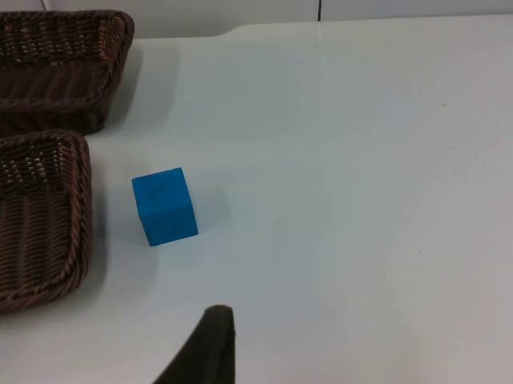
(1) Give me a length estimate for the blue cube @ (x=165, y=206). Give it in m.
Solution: 0.07 m
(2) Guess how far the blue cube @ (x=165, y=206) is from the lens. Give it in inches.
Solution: 17 in
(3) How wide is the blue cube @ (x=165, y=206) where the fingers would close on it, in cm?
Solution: 5 cm
